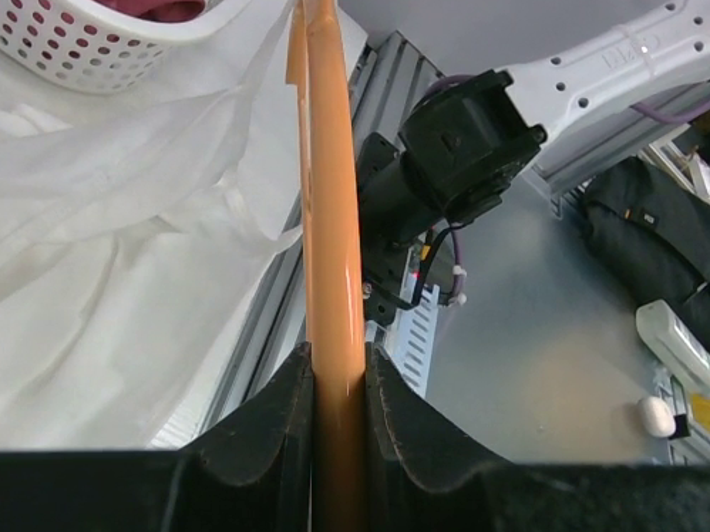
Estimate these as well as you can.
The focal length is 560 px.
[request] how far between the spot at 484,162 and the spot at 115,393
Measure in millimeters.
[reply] 264
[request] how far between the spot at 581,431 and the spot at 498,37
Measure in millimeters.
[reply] 450
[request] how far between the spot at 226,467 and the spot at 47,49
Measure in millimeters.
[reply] 322
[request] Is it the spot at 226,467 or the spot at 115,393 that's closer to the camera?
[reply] spot at 226,467
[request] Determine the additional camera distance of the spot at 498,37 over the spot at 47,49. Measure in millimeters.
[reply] 355
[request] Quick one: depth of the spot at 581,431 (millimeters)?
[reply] 552
